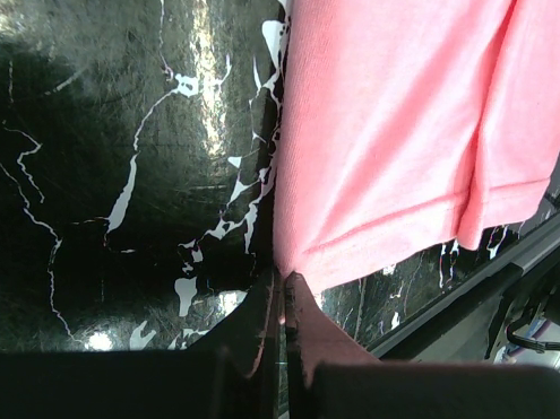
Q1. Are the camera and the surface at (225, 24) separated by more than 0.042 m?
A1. Yes

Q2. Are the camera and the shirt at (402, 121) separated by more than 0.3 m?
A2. No

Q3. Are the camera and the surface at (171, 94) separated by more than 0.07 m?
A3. Yes

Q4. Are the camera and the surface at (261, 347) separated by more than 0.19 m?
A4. No

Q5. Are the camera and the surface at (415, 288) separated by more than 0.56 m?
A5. No

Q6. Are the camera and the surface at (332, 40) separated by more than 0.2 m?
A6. No

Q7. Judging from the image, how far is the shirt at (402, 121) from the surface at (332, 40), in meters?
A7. 0.047

